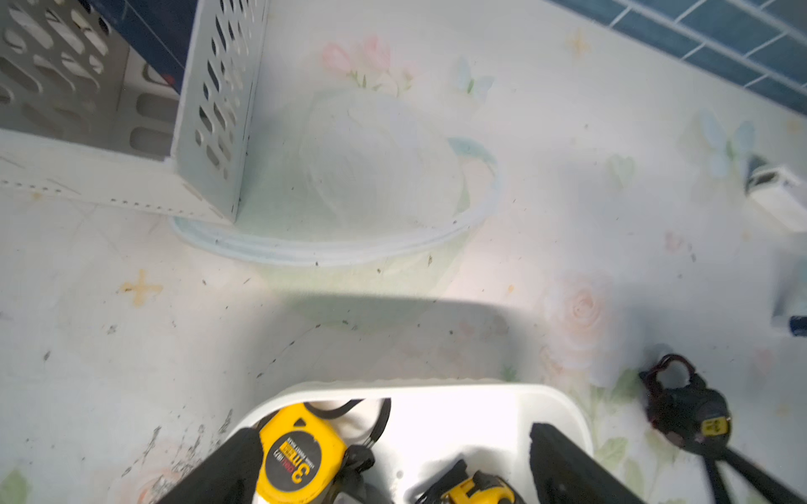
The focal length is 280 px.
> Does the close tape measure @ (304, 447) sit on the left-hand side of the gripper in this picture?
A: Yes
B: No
A
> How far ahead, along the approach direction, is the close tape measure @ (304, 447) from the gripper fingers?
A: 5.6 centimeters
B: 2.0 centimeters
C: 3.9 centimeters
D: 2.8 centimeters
A
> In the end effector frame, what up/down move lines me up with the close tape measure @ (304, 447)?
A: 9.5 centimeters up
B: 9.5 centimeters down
B
